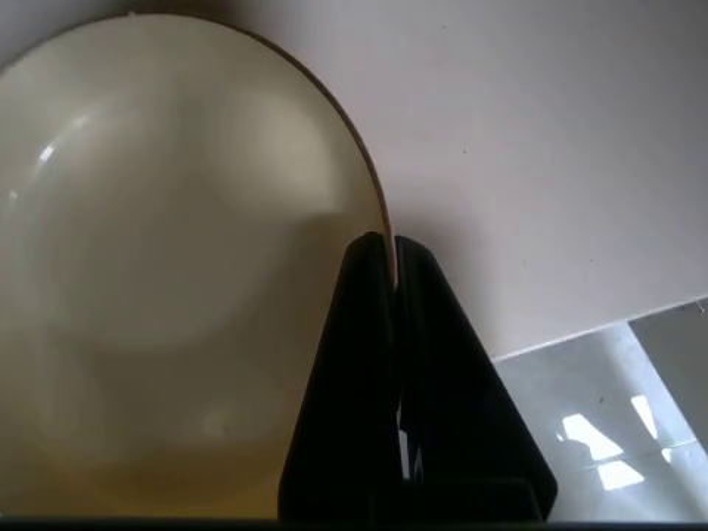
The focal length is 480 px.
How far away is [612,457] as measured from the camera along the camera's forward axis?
1.759 ft

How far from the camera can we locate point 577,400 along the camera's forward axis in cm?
53.8

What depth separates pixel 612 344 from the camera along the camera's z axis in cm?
53.5

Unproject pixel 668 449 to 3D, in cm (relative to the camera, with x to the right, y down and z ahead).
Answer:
(34.5, 20.1, 52.8)

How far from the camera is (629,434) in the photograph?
53.3 cm

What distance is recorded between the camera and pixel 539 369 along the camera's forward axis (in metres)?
0.542

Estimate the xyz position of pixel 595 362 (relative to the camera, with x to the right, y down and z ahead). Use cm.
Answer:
(26.7, 10.7, 53.5)

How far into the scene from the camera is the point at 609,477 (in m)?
0.537

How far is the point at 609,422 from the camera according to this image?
0.535m

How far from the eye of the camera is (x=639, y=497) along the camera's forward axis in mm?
530

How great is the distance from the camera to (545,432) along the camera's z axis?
54.4 centimetres

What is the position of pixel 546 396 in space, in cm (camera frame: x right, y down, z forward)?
(21.5, 14.6, 54.1)
